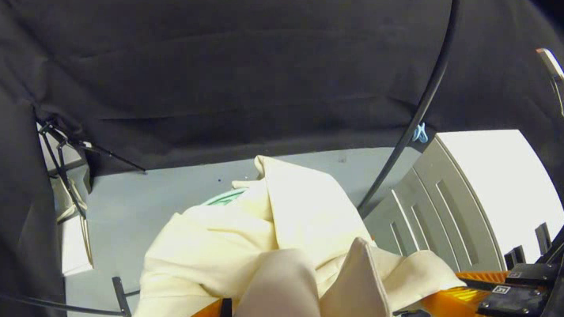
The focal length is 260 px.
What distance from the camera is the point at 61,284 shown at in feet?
1.851

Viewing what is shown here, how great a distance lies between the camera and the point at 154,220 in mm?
814

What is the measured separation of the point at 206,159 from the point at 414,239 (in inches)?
32.19

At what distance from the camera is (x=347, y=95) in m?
0.879

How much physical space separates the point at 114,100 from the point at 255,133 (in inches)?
21.40

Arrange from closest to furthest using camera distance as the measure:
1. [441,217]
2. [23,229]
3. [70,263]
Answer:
[441,217] → [23,229] → [70,263]

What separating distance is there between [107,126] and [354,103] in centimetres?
91.3

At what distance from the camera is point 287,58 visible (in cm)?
73.3

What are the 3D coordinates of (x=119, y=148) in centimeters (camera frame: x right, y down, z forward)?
(-63.2, -6.6, 84.7)

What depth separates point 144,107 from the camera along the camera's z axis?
2.443 ft

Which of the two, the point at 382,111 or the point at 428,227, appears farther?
the point at 382,111

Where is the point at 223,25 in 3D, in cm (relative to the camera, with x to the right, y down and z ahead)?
(-13.8, -42.4, 60.0)

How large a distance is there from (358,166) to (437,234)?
64.7cm

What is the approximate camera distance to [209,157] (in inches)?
39.09

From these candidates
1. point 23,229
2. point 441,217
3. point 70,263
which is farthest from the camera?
point 70,263

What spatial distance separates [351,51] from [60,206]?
1.270m

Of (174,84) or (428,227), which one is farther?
(174,84)

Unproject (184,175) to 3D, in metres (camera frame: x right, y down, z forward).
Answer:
(-0.385, 0.074, 0.950)

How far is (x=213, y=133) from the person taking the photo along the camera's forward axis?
92.7 cm

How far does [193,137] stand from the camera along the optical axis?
91.8 centimetres

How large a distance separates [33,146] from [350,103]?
1164 millimetres

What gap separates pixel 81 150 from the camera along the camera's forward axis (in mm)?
764

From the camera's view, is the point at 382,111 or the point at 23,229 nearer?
the point at 23,229
